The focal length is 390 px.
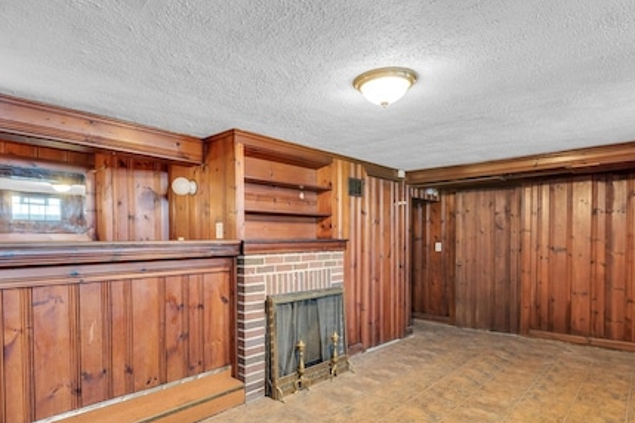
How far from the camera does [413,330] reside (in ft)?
17.7

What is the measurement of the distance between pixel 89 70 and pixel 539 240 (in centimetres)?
522

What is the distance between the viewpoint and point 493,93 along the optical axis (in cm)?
256

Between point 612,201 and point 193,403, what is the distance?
16.4 ft

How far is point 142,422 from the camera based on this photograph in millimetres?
2279

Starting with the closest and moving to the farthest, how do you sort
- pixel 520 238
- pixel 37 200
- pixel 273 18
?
pixel 273 18 < pixel 37 200 < pixel 520 238

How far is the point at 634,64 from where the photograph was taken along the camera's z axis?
2179 millimetres

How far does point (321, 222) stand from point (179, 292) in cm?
189

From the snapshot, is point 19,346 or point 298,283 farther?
point 298,283

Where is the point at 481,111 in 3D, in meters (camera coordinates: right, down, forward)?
(1.15, -0.70, 2.91)

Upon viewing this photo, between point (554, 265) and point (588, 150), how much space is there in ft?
5.22

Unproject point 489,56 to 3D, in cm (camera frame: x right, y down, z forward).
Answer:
(83, -75, 203)

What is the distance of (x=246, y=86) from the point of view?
2.34 metres

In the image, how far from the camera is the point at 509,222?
5.44 m

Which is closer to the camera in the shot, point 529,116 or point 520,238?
point 529,116

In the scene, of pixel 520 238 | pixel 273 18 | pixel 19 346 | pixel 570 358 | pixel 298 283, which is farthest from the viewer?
pixel 520 238

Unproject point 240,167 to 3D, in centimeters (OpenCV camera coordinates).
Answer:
(-66, -36, 324)

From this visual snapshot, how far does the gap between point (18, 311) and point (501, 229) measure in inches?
214

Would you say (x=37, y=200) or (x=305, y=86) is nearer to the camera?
(x=305, y=86)

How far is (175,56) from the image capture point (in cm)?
194

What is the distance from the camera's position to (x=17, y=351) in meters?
2.03

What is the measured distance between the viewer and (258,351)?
309 cm

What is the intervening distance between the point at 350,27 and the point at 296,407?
258 centimetres
